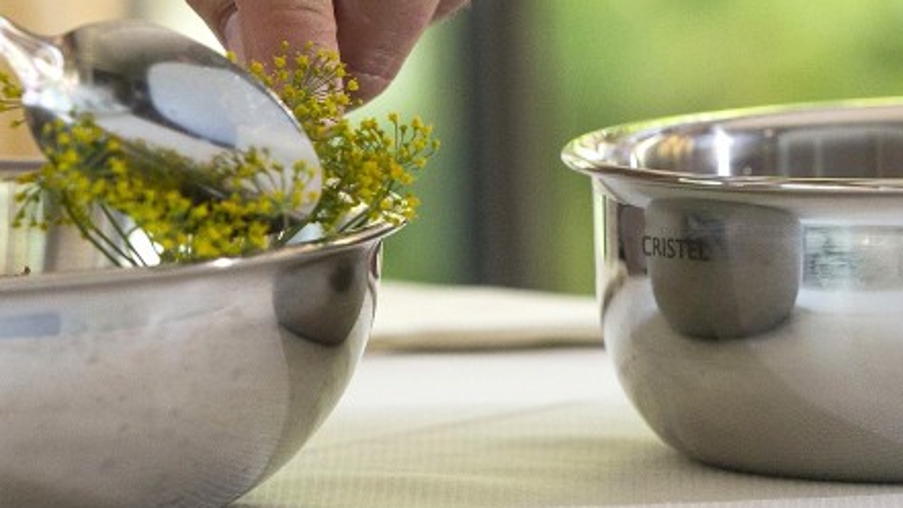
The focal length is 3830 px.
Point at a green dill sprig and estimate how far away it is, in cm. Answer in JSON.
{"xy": [234, 183], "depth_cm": 81.3}
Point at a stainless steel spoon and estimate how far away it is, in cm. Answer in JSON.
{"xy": [150, 93], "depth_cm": 82.2}
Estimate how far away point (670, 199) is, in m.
0.863
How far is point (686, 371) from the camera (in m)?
0.864
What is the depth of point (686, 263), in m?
0.859
